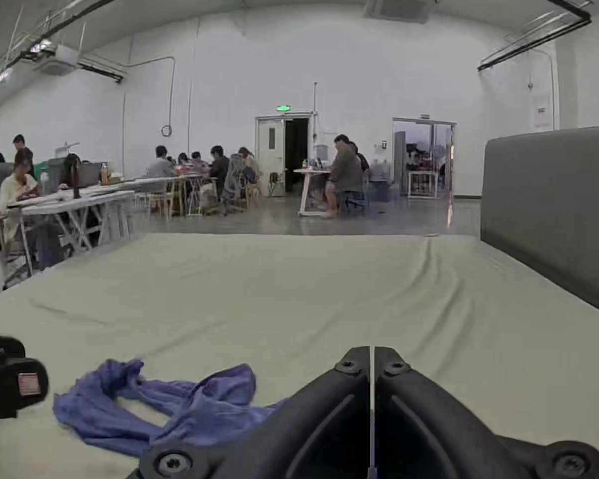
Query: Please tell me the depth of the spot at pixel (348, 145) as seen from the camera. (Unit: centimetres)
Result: 412 cm
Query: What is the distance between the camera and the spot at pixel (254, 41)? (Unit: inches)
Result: 248 in
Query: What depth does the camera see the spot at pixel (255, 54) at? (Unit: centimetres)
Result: 638 cm
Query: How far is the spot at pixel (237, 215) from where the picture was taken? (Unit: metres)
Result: 4.88 m
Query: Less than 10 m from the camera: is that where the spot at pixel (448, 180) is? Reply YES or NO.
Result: YES
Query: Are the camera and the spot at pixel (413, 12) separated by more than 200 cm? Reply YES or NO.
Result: YES
